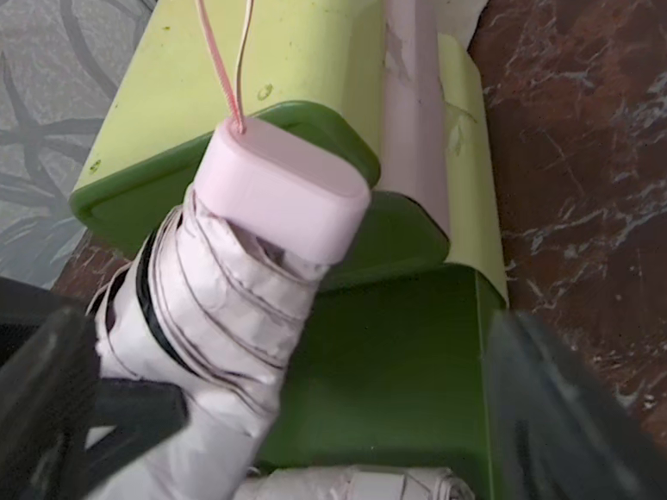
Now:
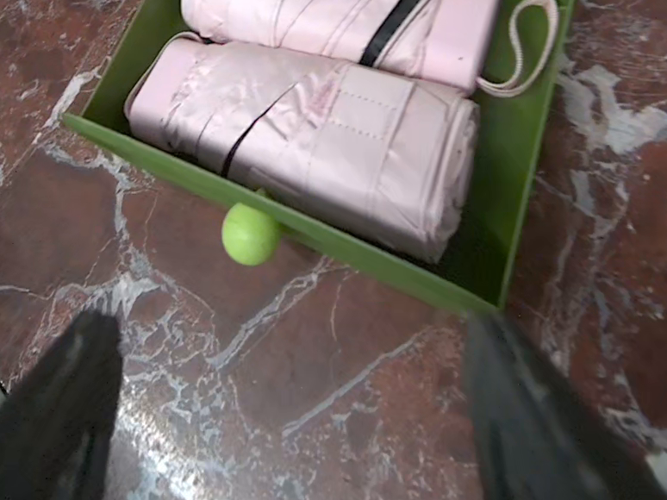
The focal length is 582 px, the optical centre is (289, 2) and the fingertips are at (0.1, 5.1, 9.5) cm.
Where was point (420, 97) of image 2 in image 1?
[410, 489]
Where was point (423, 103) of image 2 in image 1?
[413, 495]
